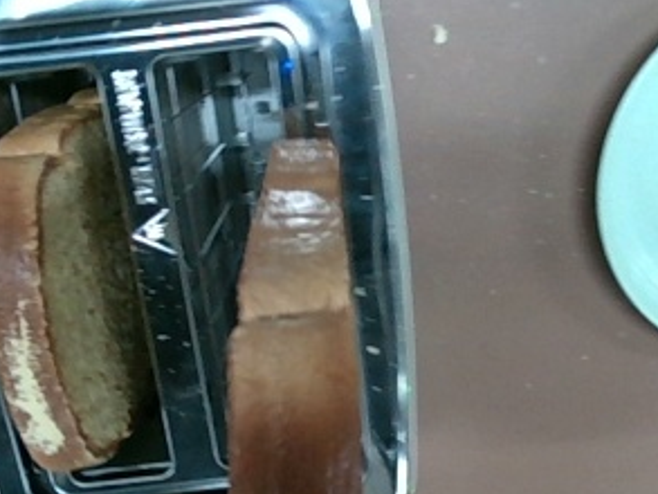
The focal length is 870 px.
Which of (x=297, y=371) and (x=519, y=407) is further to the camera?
(x=519, y=407)

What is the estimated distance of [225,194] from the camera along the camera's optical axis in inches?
11.36

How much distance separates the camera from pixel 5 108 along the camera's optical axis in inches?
10.58

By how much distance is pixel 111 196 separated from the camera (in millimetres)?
298

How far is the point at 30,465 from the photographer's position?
0.957ft

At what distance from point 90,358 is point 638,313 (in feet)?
1.06

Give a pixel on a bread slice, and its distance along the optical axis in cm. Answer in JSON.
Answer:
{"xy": [293, 441], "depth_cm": 11.4}

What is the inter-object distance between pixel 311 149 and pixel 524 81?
0.845 ft

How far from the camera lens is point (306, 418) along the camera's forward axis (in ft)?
0.38

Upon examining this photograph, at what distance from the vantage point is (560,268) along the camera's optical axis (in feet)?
1.54

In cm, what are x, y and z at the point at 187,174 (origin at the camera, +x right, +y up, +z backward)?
(-4.4, 2.2, -27.7)

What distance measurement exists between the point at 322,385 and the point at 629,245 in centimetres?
37.4

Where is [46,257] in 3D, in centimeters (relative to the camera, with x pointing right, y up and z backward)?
(-7.6, -0.3, -23.5)

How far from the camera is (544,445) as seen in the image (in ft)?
1.64

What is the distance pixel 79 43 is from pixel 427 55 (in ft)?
0.73

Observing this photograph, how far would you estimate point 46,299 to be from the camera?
233 millimetres

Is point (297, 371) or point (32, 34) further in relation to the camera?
point (32, 34)

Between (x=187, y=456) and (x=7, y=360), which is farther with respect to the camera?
(x=187, y=456)
